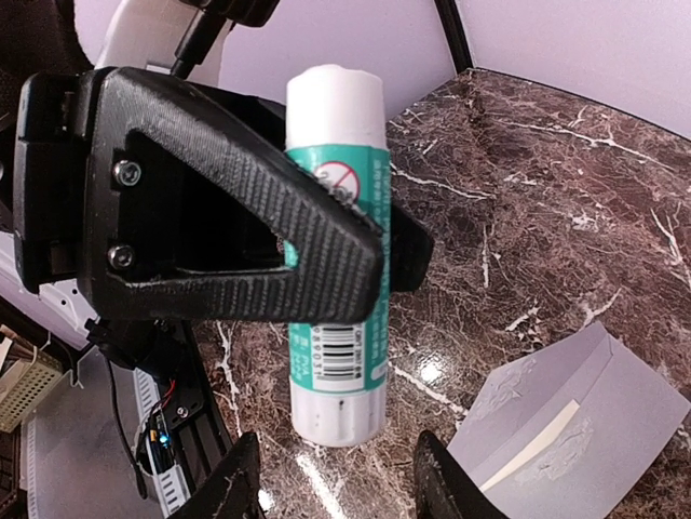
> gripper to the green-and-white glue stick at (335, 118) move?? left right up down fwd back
0 mm to the left, 82 mm up and 13 mm forward
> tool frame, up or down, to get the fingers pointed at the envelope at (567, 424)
Down
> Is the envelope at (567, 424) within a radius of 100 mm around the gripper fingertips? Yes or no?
No
